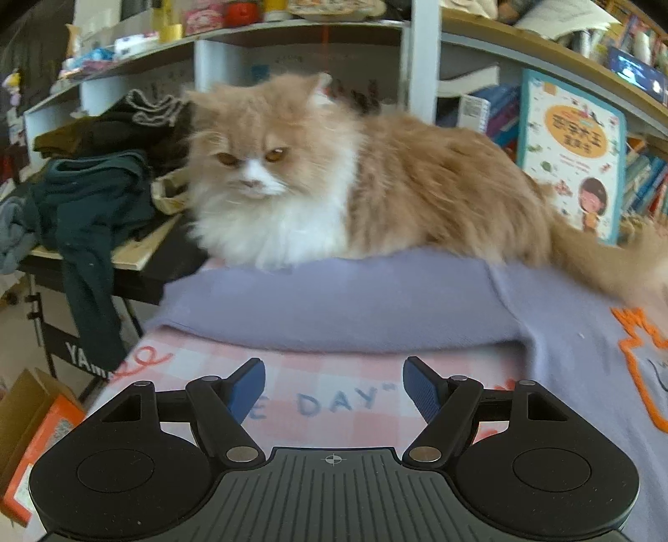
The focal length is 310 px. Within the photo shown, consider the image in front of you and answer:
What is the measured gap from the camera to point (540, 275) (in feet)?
0.957

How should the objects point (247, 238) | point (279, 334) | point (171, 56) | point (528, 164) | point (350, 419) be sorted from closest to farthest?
point (350, 419) < point (279, 334) < point (247, 238) < point (528, 164) < point (171, 56)

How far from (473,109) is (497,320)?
14.86 inches

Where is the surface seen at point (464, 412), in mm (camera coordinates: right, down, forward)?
(35, 34, 75)

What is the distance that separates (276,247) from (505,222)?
0.779 ft

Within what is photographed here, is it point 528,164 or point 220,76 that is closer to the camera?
point 528,164

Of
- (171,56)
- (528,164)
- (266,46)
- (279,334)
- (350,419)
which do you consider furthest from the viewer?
(266,46)

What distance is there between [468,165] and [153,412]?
342 millimetres

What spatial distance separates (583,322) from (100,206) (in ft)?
1.708

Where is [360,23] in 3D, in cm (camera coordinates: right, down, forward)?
(4.2, -43.7, 37.6)

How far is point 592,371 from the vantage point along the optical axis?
0.186 metres

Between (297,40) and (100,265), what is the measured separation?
2.082 ft

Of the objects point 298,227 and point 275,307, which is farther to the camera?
point 298,227

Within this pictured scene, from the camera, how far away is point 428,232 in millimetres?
304

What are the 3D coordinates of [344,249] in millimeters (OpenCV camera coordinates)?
(8, -37, 303)

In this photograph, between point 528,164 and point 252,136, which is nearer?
point 252,136

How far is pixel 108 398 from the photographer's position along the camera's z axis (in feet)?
0.530

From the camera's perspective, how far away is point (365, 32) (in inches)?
16.96

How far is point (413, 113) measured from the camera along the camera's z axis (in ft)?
1.343

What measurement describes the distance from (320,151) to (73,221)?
0.268m

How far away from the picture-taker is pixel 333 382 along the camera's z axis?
195 millimetres

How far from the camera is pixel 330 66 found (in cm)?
61.3

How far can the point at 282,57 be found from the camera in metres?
0.618
